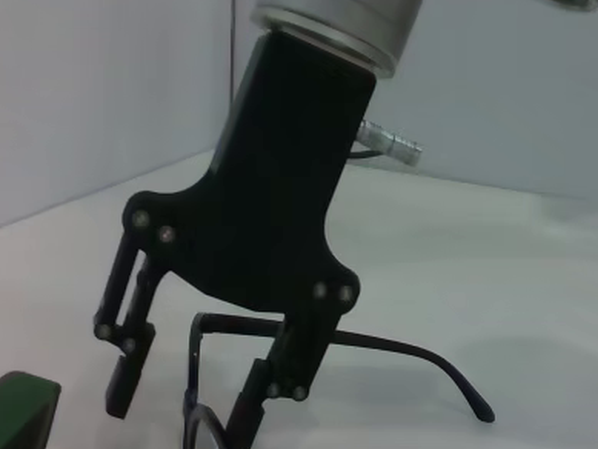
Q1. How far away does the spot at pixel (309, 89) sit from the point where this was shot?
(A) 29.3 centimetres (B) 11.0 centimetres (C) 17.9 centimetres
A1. A

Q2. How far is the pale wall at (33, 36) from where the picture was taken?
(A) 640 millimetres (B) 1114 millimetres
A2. A

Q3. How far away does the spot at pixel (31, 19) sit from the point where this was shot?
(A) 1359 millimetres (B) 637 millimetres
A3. B

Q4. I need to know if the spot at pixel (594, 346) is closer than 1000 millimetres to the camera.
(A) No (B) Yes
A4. B

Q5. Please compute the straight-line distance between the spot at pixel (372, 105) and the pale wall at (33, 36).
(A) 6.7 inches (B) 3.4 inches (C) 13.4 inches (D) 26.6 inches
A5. C

